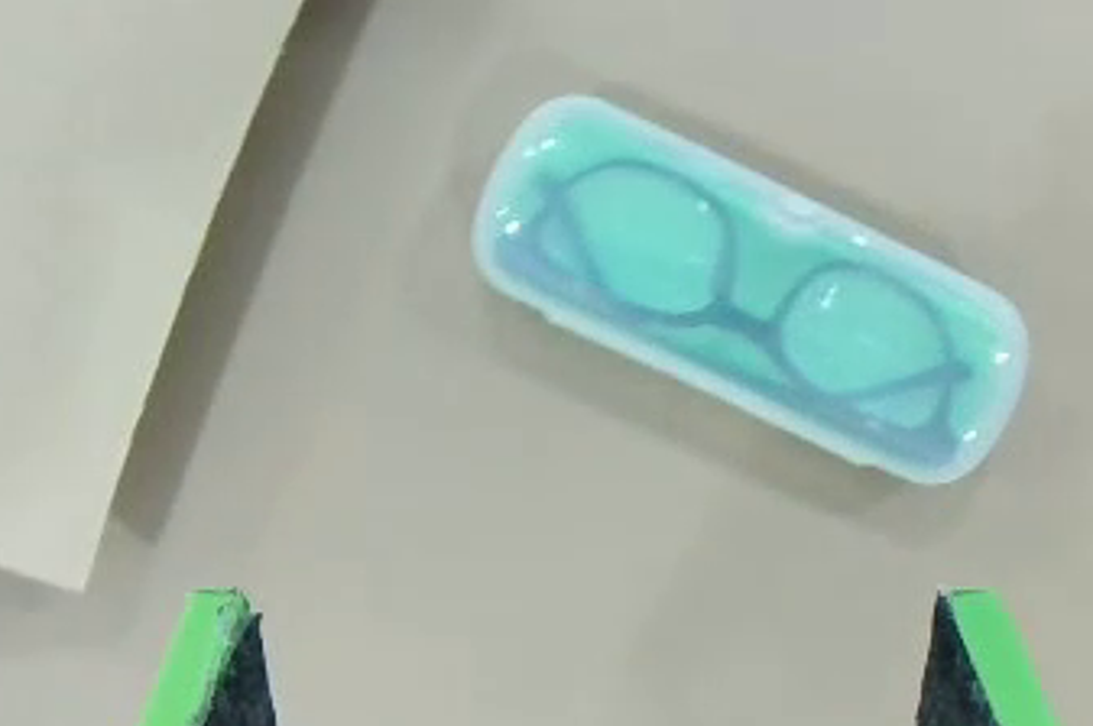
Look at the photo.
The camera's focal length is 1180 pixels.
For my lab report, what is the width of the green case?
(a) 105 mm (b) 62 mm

b

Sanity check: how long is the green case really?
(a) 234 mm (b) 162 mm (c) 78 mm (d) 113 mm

b

